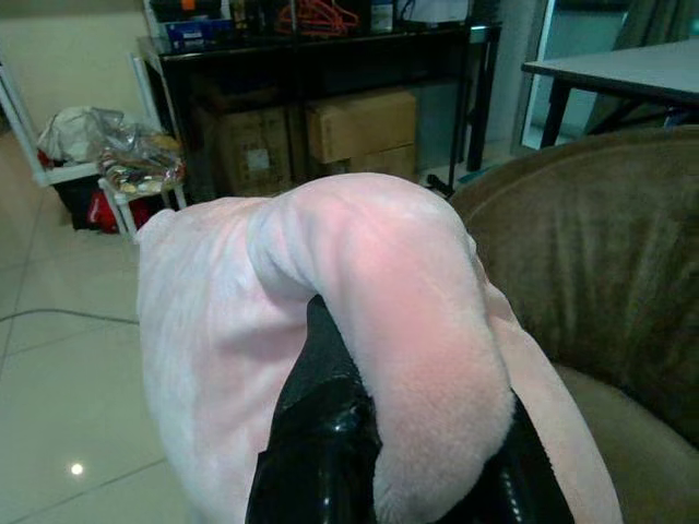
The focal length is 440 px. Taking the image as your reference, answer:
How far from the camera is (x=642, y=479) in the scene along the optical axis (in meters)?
0.504

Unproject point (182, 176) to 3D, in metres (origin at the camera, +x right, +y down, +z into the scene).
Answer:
(-0.627, -0.311, 1.641)

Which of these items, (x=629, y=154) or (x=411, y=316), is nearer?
(x=411, y=316)

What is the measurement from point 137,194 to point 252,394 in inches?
66.05

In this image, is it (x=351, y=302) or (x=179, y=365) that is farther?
(x=179, y=365)

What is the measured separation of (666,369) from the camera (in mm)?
565

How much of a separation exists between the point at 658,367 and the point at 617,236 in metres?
0.178

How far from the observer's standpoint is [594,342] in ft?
2.066

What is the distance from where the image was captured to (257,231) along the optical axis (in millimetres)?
115

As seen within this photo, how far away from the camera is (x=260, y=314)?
0.119 metres

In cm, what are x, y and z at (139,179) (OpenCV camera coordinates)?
(-77.0, -29.1, 159.8)

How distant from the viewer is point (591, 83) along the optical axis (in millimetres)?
818

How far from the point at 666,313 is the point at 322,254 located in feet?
2.076

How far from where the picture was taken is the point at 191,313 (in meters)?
0.149

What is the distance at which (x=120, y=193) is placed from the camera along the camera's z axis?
5.221ft

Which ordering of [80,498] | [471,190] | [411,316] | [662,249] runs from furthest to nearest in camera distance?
[80,498] → [471,190] → [662,249] → [411,316]

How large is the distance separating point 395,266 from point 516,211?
0.603 metres

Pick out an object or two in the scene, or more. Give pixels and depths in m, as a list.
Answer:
- pink pillow (360, 316): 0.064 m
